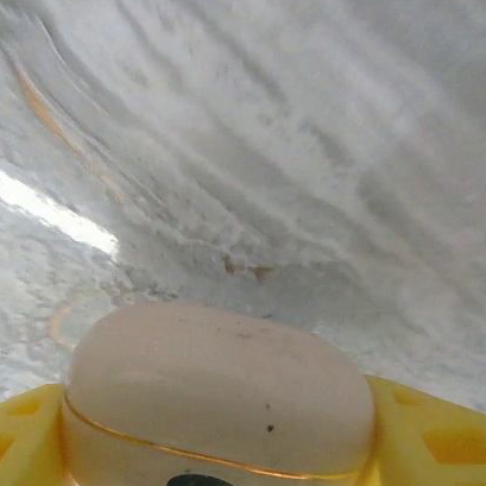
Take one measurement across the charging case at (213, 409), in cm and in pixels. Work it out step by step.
Real size ≈ 5.1 cm
Opposite edges: (63, 409), (373, 409)
Apparent size = 373 - 63 = 310 px
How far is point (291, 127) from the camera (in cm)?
9.9
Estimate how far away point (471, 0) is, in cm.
8.7
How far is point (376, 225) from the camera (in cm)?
10.3
